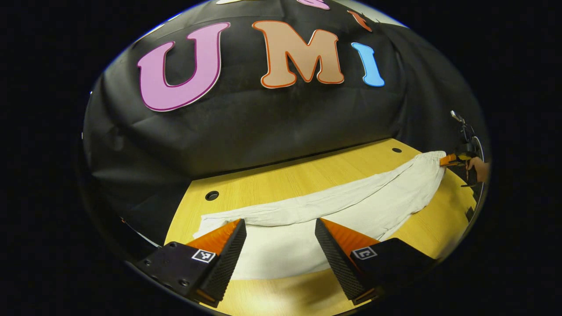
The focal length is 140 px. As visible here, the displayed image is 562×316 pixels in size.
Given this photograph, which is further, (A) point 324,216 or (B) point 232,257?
(A) point 324,216

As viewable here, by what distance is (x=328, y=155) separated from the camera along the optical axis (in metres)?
0.596

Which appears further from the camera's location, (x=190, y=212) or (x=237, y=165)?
(x=237, y=165)

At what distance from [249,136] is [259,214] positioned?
10.73 inches

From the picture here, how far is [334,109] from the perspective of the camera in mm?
472

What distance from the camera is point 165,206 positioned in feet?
1.510

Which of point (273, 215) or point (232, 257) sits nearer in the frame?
point (232, 257)

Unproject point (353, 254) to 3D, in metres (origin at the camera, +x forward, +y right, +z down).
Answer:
(0.062, 0.047, 0.069)

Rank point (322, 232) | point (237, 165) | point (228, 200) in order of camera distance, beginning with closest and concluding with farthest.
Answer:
point (322, 232)
point (228, 200)
point (237, 165)

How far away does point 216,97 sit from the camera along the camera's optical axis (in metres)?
0.320

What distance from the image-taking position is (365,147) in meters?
0.616

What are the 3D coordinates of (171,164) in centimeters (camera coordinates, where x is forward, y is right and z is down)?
(39.7, -39.9, 1.5)

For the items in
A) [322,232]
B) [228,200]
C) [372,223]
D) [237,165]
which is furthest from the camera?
[237,165]

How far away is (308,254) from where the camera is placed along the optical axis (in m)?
0.205

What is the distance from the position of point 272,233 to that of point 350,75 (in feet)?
2.116

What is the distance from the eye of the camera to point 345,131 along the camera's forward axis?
536 millimetres

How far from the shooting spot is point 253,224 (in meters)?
0.296

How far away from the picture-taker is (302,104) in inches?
16.95

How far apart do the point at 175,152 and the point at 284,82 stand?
43.0 centimetres

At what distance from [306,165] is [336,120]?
0.772 feet

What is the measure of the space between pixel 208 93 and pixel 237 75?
9.7cm

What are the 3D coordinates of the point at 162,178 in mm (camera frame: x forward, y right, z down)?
(414, -477, 83)

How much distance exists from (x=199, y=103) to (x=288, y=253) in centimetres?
45.7
